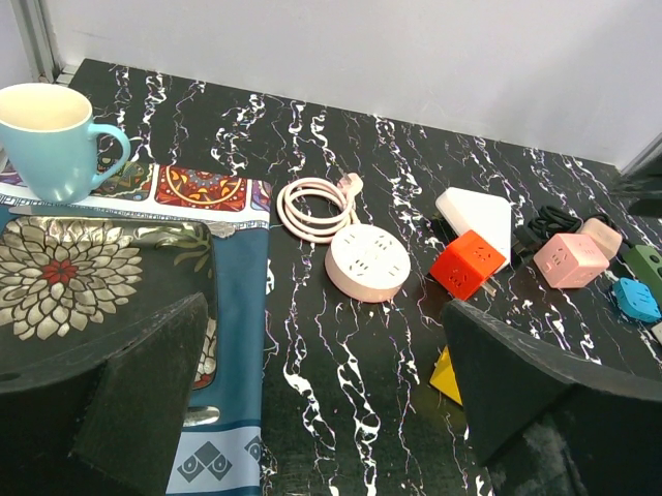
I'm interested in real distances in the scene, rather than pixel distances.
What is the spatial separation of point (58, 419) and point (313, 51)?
0.700 meters

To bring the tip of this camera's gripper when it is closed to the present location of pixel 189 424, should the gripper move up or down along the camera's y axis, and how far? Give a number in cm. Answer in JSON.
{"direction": "down", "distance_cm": 12.5}

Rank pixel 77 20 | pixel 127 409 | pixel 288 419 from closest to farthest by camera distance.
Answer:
1. pixel 127 409
2. pixel 288 419
3. pixel 77 20

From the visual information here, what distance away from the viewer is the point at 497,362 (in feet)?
0.343

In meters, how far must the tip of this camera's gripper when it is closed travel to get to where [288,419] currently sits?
0.253

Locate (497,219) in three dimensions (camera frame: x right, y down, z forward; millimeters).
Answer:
(242, -47, 590)

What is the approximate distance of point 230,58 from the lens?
66.1 centimetres

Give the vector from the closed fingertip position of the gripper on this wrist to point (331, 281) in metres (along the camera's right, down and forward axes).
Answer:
(0.001, 0.016, 0.328)

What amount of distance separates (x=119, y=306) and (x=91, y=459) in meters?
0.338

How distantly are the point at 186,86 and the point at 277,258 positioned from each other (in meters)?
0.379

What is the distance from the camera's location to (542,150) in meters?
0.877

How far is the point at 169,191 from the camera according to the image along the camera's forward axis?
1.618 ft

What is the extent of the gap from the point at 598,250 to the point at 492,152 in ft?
1.031

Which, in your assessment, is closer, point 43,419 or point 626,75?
point 43,419

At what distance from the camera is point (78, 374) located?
73 millimetres

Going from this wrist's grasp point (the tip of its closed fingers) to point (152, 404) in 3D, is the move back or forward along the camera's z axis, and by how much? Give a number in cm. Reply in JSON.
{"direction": "back", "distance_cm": 4.8}

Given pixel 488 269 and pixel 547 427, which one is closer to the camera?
pixel 547 427

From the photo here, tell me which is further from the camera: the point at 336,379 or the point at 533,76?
the point at 533,76

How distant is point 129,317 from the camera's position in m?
0.371

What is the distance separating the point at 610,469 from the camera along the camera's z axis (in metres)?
0.065

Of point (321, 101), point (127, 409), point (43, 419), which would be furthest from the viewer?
point (321, 101)

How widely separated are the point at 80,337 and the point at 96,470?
323mm

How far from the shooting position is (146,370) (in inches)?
3.82

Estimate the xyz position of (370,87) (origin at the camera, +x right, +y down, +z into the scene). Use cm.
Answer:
(6.9, -29.8, 72.7)

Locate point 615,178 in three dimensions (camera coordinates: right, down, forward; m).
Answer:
(0.634, -0.164, 0.892)

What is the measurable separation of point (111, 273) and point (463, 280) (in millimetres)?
391

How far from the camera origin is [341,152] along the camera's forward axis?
65.7 centimetres
